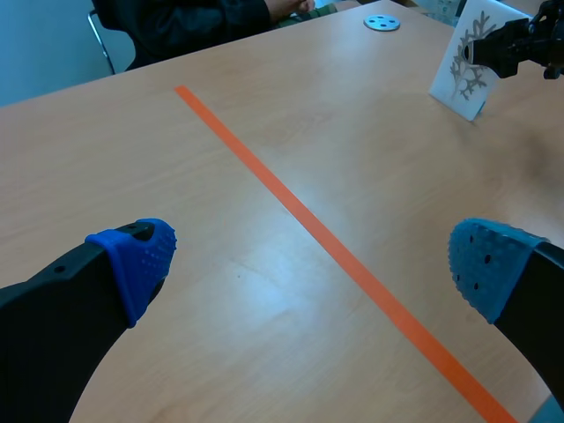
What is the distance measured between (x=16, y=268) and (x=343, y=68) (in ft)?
1.727

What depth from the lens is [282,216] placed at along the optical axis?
38.3 cm

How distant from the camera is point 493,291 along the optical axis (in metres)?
0.092

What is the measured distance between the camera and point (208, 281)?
1.088 feet

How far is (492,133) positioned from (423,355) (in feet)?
1.151

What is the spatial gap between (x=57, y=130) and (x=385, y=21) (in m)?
0.626

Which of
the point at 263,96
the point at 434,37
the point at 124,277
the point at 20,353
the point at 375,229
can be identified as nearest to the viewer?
the point at 20,353

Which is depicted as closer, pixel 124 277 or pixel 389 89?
pixel 124 277

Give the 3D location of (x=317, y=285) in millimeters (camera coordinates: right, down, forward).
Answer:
(31, 64, 331)

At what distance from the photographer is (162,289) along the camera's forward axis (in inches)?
12.76

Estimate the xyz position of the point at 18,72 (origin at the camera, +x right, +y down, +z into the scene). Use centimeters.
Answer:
(-72.8, -39.8, 93.6)

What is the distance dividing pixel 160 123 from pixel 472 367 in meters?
0.457

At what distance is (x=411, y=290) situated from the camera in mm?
330

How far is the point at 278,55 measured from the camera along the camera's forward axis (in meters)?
0.597

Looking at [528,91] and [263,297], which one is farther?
[528,91]

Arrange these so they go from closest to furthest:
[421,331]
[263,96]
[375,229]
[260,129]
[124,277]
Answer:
[124,277] < [421,331] < [375,229] < [260,129] < [263,96]

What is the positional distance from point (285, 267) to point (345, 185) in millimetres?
134

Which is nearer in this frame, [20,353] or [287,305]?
[20,353]

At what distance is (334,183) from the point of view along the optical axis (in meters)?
0.415

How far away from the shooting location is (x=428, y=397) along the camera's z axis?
0.895ft

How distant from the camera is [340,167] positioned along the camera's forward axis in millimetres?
432

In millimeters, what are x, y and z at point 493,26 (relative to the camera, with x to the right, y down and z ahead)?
(266, -244, 437)

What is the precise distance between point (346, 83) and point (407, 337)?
0.405 metres
